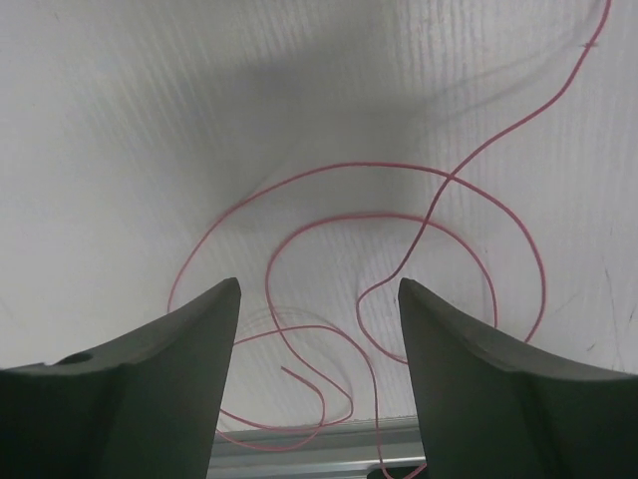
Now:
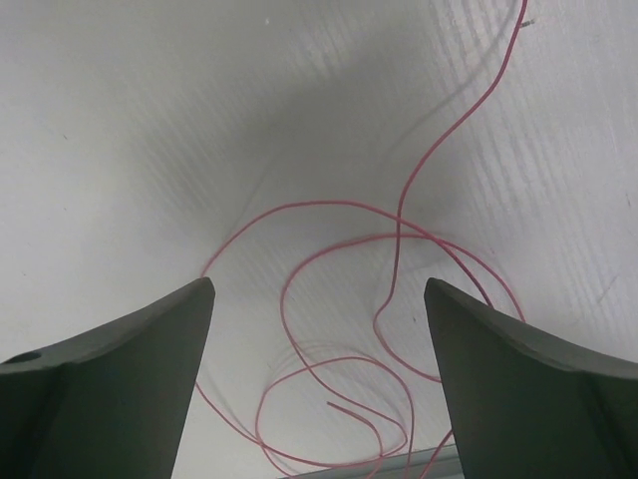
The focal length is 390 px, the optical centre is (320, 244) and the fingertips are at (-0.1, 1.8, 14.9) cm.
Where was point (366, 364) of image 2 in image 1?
[334, 336]
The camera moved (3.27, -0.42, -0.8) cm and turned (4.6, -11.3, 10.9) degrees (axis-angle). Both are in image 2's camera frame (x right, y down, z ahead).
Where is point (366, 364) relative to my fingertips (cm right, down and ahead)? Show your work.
Same point in image 1: (334, 336)
Lens distortion: small
Without the rotation = (334, 336) rotated by (-4.6, 11.3, -10.9) degrees = (435, 361)
Shift in x = 435 - 366 = 69 px
Pixels from centre = 435 - 320 = 115 px
Depth = (focal length * move right - pixels from centre * move ahead) / shift = (390 * 3.27 - 115 * (-0.8)) / 69 = (1275.3 - (-92)) / 69 = 1367.3 / 69 = 19.8 cm
Right of the camera = (x - centre x) * depth / focal length = (366 - 320) * 19.8 / 390 = 2.3 cm
Down from the camera = (y - centre y) * depth / focal length = (364 - 244) * 19.8 / 390 = 6.1 cm
Offset = (right, down, depth) - fingertips = (2.3, 6.1, 19.8) - (-0.1, 1.8, 14.9) = (2.4, 4.3, 4.9) cm
Is that point where the fingertips would close? no
